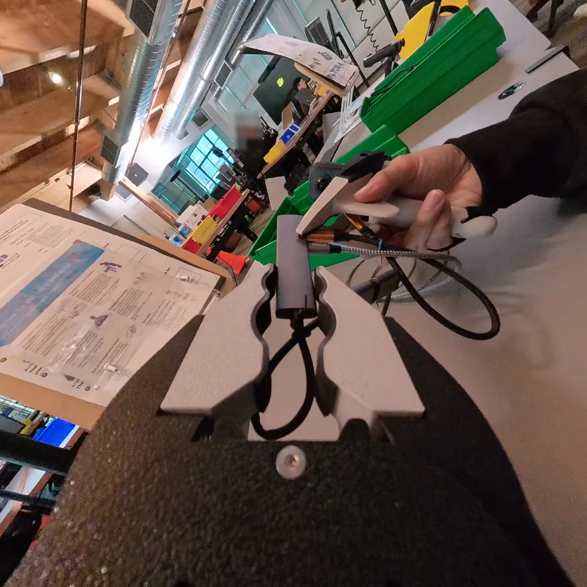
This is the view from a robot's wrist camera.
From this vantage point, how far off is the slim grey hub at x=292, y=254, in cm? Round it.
16 centimeters
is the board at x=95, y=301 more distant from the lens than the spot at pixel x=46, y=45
no
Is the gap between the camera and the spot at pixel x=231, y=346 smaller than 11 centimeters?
yes
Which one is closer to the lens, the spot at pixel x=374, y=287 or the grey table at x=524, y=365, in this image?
the spot at pixel x=374, y=287
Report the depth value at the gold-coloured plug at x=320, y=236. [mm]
180 millimeters
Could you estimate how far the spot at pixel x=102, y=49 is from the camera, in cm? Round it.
375 centimeters
